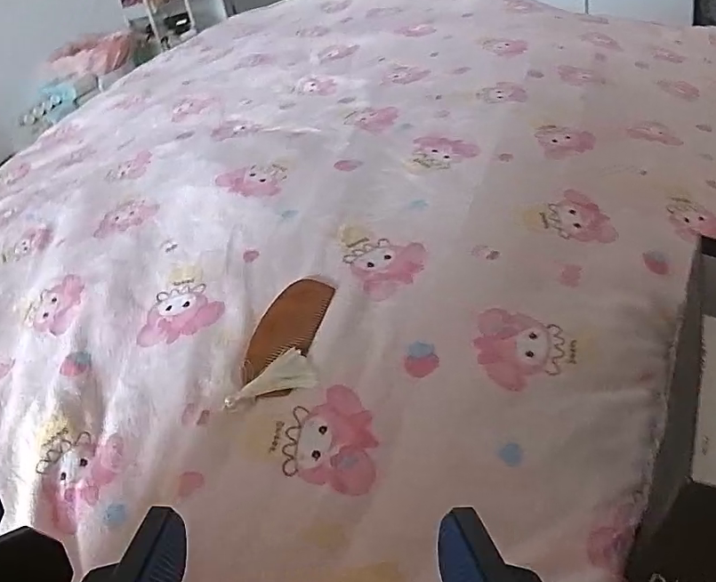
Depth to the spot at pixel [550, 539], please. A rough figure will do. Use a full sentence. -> Judging by eye, the spot at pixel [550, 539] is 295 millimetres from the camera.
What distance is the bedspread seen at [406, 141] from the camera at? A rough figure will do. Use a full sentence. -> The bedspread seen at [406, 141] appears at a camera distance of 686 millimetres.
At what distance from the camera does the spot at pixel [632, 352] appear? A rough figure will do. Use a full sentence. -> From the lens, the spot at pixel [632, 352] is about 401 millimetres away.
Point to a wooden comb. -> [285, 326]
